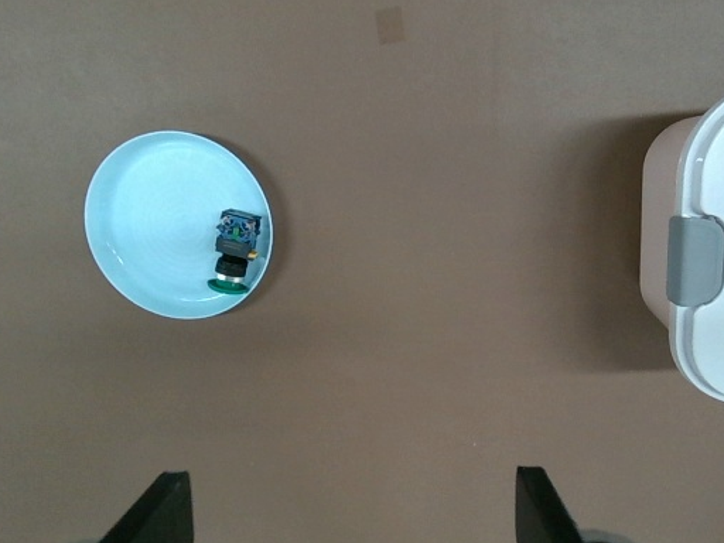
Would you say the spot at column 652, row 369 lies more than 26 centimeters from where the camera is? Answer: yes
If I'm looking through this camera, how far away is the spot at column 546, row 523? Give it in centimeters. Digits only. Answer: 11.6
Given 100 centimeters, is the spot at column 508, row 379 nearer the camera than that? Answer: yes
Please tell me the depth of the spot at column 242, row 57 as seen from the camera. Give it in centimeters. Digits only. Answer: 51.6
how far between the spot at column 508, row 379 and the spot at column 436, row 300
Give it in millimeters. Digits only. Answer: 115
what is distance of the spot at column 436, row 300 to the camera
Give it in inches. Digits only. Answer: 21.8
